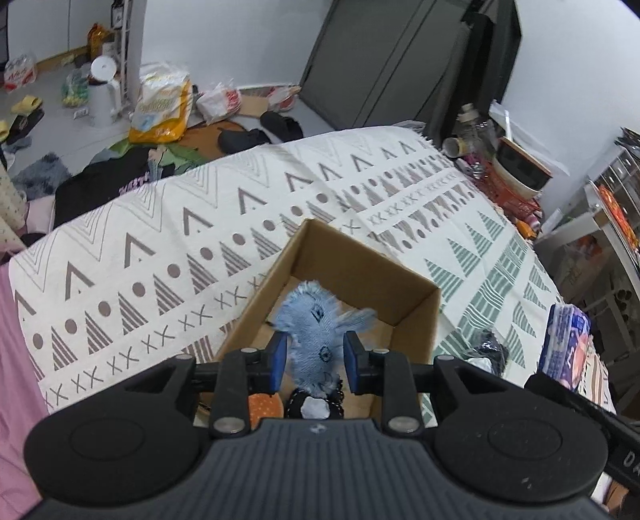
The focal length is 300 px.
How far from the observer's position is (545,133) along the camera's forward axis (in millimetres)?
741

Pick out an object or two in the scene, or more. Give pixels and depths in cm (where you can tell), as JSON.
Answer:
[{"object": "open cardboard box", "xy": [416, 316], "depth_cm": 29.9}, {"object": "tissue pack", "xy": [564, 344], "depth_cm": 12.0}, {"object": "blue frayed denim soft toy", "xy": [316, 328]}, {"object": "patterned bedspread", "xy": [160, 256], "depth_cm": 30.5}]

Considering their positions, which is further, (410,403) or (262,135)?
(262,135)

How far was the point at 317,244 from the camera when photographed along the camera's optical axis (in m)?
0.304

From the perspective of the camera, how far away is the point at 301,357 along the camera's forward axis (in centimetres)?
13.3

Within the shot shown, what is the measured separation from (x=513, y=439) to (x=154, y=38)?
1.305 meters

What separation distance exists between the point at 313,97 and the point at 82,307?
5.220 feet

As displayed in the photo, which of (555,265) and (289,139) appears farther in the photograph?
(289,139)

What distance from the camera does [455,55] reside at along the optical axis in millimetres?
575

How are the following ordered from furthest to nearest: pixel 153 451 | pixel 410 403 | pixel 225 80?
1. pixel 225 80
2. pixel 410 403
3. pixel 153 451

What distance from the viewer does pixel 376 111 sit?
49.16 inches

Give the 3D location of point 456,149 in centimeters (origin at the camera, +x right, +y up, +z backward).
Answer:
(40.7, 34.1, -75.5)

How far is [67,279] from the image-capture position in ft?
0.808

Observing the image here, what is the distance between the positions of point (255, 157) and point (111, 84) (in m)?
0.981

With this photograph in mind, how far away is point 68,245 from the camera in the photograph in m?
0.262

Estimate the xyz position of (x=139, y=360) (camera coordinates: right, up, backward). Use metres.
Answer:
(-0.176, -0.093, -0.246)

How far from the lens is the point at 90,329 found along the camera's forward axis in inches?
9.40

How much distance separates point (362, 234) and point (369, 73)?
1.168 meters
